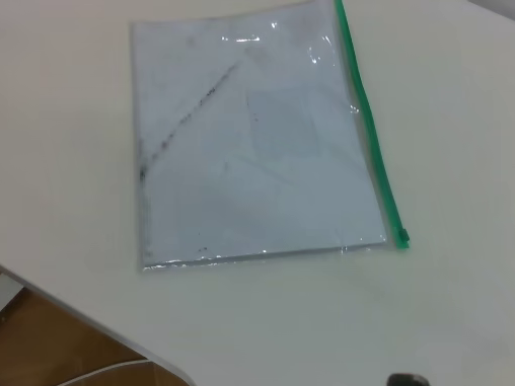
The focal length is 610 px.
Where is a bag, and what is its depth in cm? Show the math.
Pixel: (248, 152)
Endpoints: (136, 142), (374, 123)
Size in pixels = sqrt((374 - 136)^2 + (142 - 123)^2) = 239 px
Real size ≈ 23.6 cm
Depth = focal length * real size / size in pixels = 610 * 23.6 / 239 = 60.2 cm
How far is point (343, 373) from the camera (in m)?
0.49
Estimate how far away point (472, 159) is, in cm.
61.9
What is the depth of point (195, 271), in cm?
52.1
